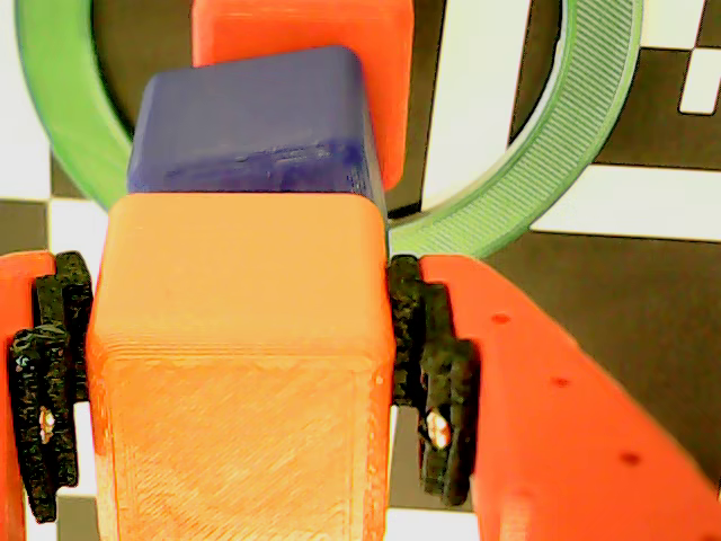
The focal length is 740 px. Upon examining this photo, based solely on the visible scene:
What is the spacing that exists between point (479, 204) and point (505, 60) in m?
0.03

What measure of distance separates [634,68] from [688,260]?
1.45 inches

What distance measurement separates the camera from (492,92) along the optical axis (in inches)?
4.74

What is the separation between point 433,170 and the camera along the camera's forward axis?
126mm

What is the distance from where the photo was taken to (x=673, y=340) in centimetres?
13.7

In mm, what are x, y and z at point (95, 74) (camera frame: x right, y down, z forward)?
(-48, -32, 118)

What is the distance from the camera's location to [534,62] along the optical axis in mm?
117

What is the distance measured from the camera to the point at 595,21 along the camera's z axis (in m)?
0.11

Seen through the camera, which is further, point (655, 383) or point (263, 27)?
point (655, 383)

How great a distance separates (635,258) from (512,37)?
1.76 inches

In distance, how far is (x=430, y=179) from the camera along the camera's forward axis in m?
0.13

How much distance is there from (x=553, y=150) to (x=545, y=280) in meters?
0.02

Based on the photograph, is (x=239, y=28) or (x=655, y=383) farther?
(x=655, y=383)

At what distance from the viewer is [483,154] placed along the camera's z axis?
0.12 metres

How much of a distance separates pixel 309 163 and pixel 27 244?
0.220 feet

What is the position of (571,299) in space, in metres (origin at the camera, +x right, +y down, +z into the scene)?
(0.033, 0.006, 0.133)

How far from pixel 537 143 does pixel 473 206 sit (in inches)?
0.60

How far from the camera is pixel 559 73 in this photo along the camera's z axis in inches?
4.60

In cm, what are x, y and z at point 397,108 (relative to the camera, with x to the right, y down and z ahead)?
(0.1, -2.3, 10.9)

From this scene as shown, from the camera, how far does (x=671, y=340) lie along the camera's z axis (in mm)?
137
